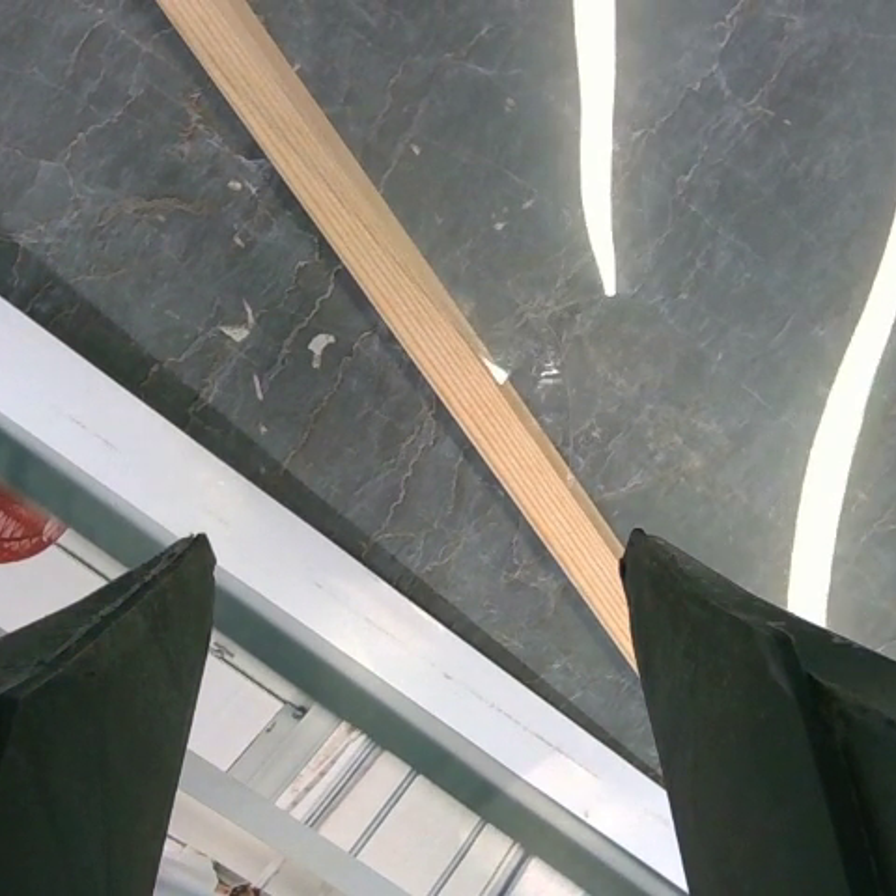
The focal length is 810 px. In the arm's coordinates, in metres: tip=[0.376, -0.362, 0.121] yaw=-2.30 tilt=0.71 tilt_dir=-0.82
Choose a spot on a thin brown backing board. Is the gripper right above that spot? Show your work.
Thin brown backing board: pixel (381, 252)
Spot straight below the gripper: (398, 451)
Gap right in the picture ~ -0.004 m
Gap up in the picture ~ 0.060 m
Picture right, in the arm's axes = (cos(yaw), sin(yaw)) = (cos(-2.30), sin(-2.30)) = (-0.666, -0.746)
Picture up, in the arm's axes = (-sin(yaw), cos(yaw)) = (0.746, -0.666)
Move = gap right * picture right + gap up * picture up = -0.004 * (-0.666, -0.746) + 0.060 * (0.746, -0.666) = (0.047, -0.037) m
New position = tip + move = (0.376, -0.362) + (0.047, -0.037) = (0.423, -0.399) m
Distance to move = sqrt(0.047**2 + (-0.037)**2) = 0.060 m
Lined up (within 0.02 m)? 0.060 >= 0.02, so no
